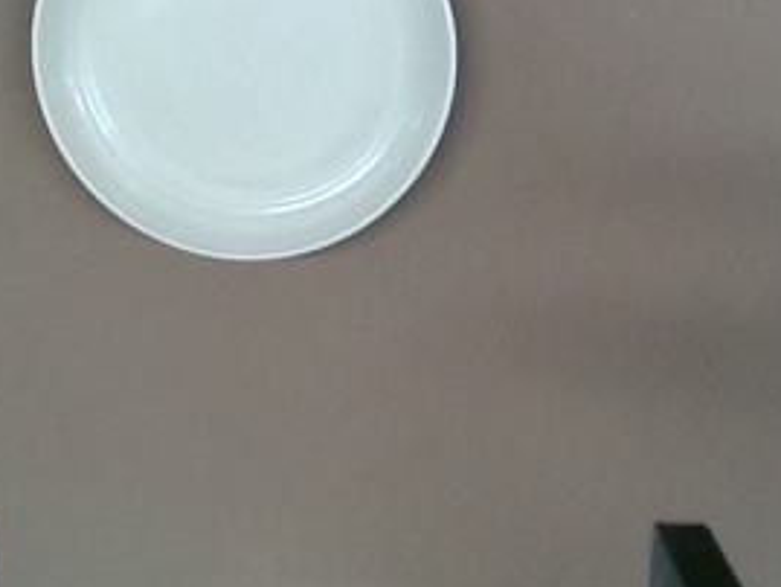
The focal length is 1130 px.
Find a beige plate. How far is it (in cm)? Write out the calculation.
Position in the image: (245, 47)
Endpoints: (30, 52), (457, 52)
Size in pixels = 457 - 30 = 427 px
True size ≈ 20.1 cm
Distance from the camera = focal length × true size / size in pixels = 1130 × 20.1 / 427 = 53.2 cm
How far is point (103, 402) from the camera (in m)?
0.594
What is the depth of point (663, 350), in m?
0.589
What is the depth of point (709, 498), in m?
0.609
